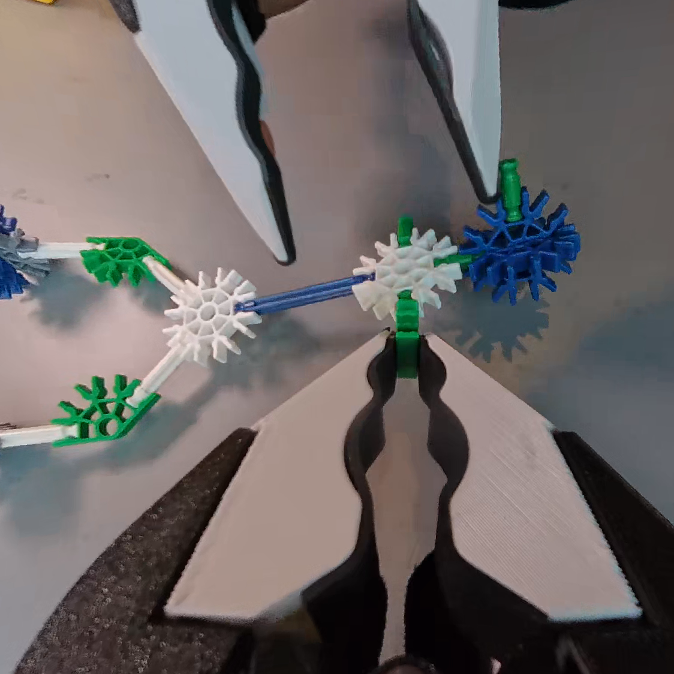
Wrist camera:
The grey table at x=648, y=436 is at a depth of 148 mm.
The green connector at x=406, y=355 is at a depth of 138 mm.
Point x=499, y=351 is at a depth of 175 mm.
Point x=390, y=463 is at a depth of 167 mm.
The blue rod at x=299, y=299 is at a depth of 177 mm.
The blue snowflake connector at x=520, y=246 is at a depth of 149 mm.
